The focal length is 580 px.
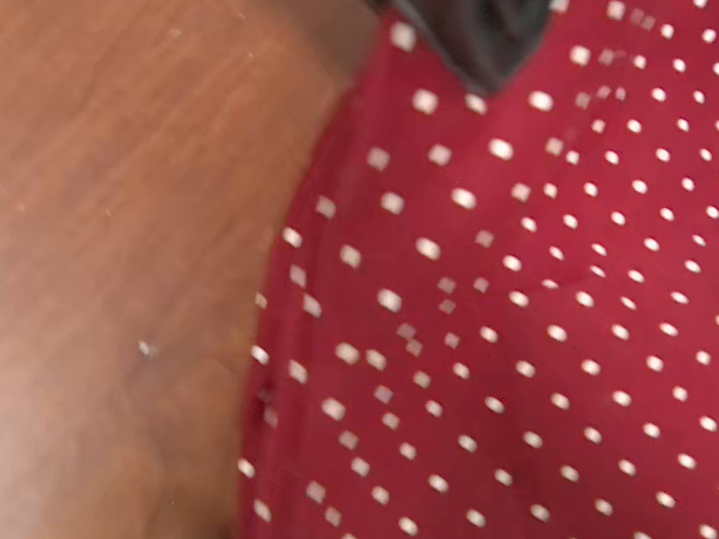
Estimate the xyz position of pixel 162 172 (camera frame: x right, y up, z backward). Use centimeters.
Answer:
(-5.3, 2.4, -15.1)

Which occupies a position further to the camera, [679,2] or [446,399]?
[679,2]

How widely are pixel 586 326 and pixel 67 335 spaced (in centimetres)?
14.3

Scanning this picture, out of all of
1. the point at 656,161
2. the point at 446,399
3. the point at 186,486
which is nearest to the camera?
the point at 186,486

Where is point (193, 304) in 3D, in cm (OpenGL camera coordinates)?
(-4.5, -0.9, -14.9)

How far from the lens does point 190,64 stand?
158mm

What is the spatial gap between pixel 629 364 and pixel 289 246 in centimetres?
10.5

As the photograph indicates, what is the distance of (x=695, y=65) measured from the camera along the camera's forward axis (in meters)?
0.201

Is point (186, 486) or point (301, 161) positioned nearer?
point (186, 486)

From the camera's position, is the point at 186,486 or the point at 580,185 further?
the point at 580,185

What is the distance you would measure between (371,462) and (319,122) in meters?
0.090

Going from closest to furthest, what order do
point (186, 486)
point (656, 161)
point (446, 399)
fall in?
point (186, 486), point (446, 399), point (656, 161)

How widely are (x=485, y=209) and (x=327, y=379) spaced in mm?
62

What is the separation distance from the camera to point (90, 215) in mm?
143

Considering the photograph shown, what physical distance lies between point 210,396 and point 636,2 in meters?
0.162

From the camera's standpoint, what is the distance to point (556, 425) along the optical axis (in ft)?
0.557

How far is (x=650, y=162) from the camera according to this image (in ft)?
0.634

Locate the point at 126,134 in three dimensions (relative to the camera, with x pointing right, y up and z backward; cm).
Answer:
(-6.2, 3.3, -14.9)

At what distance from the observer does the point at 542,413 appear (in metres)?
0.169

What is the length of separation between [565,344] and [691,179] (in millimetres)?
71

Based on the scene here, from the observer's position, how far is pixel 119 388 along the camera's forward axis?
0.140 m

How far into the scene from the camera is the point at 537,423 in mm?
169

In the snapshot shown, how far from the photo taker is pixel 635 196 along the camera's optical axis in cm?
19.0
